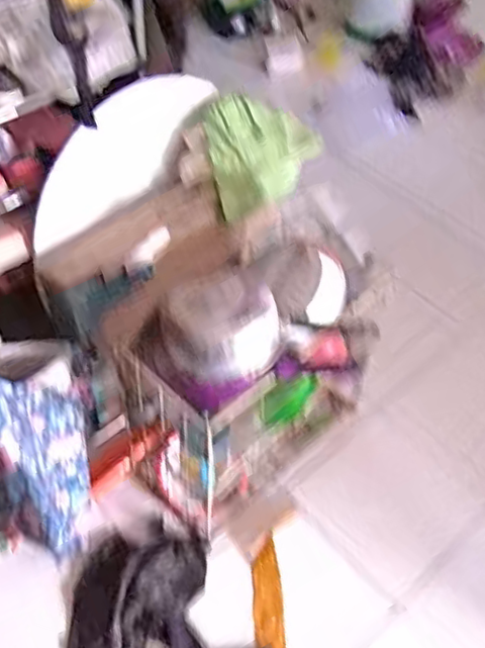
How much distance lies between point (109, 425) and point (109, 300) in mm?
329

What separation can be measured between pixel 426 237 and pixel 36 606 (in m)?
1.321

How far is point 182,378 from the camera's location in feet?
3.270

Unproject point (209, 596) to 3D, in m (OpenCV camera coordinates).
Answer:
(-0.060, 0.495, 1.210)

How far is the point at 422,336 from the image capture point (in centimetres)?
166.3

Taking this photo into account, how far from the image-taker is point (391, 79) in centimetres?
258.2

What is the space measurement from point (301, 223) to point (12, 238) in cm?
54.4

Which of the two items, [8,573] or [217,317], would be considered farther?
[8,573]

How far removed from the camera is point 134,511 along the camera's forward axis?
4.288 feet

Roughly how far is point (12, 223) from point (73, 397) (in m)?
0.346

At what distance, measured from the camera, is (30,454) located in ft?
3.512

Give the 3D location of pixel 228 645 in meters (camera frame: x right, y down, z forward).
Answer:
(-0.024, 0.565, 1.173)

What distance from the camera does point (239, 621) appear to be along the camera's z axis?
1.196 meters

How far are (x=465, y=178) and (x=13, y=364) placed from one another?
1.788 metres

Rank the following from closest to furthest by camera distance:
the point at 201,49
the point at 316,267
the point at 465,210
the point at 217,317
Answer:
the point at 217,317
the point at 316,267
the point at 465,210
the point at 201,49

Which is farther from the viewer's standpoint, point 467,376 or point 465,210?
point 465,210

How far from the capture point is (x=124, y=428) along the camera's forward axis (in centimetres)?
137.9

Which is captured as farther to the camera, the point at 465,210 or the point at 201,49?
the point at 201,49

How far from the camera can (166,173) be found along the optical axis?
51.39 inches

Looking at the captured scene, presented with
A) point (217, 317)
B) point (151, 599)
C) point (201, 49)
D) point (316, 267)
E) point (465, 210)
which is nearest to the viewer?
point (217, 317)

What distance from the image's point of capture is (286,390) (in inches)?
42.90

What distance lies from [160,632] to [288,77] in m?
2.242

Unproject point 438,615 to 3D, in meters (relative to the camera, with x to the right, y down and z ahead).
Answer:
(0.361, 0.538, 1.241)
